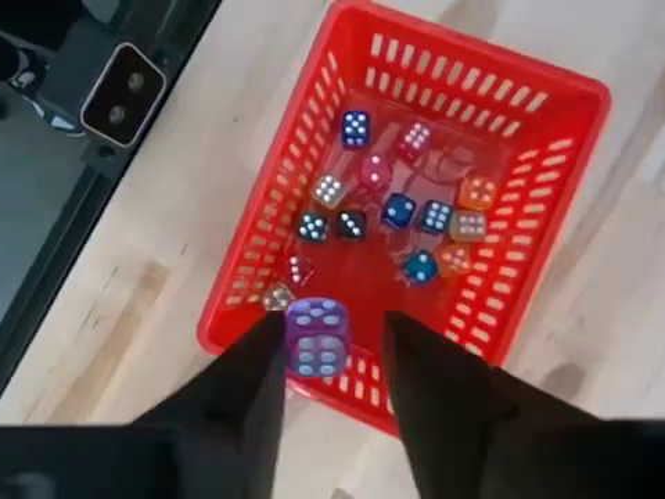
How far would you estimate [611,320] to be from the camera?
230 mm

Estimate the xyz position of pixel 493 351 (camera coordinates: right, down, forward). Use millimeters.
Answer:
(61, 39, 176)

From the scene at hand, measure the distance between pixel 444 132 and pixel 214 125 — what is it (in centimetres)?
12.0

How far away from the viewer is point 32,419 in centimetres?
23.9

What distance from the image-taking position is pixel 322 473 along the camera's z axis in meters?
0.23

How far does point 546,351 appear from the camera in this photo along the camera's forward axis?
0.755ft

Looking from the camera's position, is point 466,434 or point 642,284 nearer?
point 466,434

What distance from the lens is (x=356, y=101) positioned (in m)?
0.23

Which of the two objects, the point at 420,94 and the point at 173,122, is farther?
the point at 173,122

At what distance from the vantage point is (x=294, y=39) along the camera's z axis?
0.24 metres

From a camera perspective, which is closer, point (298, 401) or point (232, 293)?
point (232, 293)

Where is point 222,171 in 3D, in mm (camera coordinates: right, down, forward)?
(-59, -42, 238)

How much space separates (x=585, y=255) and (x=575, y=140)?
0.07 meters

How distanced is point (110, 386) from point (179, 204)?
0.351 ft

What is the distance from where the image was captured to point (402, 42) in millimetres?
188

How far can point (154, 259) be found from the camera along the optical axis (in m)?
0.24

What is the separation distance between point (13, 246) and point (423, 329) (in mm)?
1313
